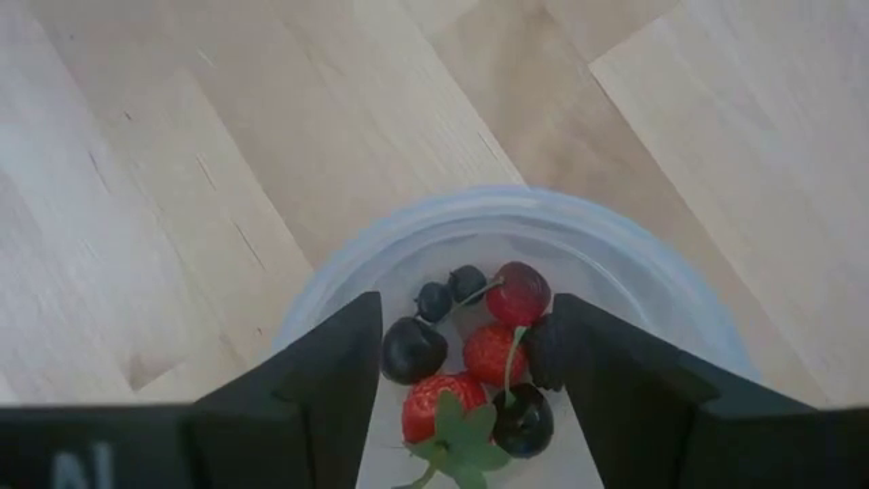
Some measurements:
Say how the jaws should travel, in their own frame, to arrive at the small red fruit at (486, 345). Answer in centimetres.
You'd move 1 cm to the right, 3 cm down and 3 cm forward.

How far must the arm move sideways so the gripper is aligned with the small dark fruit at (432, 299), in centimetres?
Just about 1 cm to the left.

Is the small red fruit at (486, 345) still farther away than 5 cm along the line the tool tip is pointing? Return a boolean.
false

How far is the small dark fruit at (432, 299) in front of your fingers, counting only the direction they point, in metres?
0.05 m.

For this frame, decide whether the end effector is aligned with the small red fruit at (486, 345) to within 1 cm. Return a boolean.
false

